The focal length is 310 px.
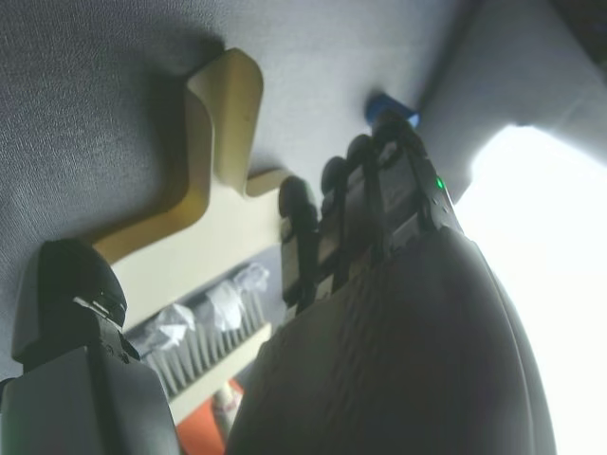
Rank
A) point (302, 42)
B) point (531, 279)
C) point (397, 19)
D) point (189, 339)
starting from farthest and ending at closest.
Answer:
point (531, 279)
point (189, 339)
point (397, 19)
point (302, 42)

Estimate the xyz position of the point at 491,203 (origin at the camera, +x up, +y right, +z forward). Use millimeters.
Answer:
(46, 198, 370)

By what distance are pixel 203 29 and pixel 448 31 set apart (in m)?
0.260

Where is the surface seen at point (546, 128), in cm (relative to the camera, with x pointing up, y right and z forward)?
(10.8, 21.0, 29.3)

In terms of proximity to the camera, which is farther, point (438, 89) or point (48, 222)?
point (438, 89)

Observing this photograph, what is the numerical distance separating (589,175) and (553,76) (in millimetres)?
97

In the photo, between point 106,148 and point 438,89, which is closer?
point 106,148

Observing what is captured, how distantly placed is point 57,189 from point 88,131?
27 mm

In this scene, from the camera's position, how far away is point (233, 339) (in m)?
0.349

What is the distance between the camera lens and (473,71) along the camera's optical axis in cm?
32.7

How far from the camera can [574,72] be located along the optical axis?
10.34 inches

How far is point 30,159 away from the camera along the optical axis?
10.8 cm

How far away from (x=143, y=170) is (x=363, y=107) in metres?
0.187

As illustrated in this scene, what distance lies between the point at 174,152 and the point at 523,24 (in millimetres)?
323

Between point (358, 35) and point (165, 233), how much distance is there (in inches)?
6.69

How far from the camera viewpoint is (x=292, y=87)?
7.32 inches

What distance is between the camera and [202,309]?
26.5 centimetres

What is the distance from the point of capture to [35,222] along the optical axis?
0.401 ft

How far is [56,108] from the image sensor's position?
0.105 meters

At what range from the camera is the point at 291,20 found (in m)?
0.154

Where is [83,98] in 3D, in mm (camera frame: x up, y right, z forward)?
(51, -85, 109)

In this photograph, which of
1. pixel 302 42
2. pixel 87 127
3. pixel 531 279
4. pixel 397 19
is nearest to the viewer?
pixel 87 127

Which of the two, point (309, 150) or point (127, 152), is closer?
point (127, 152)
